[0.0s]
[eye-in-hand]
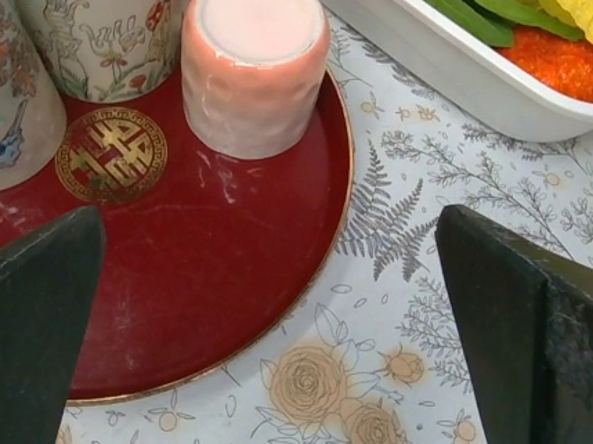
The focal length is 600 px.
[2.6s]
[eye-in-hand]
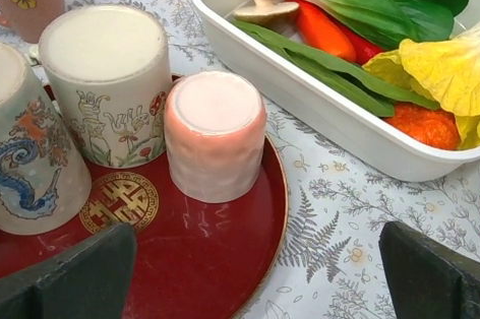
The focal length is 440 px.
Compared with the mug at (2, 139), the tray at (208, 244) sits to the right in the photo.
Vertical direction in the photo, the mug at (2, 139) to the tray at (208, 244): down.
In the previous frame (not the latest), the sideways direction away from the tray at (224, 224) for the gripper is right.
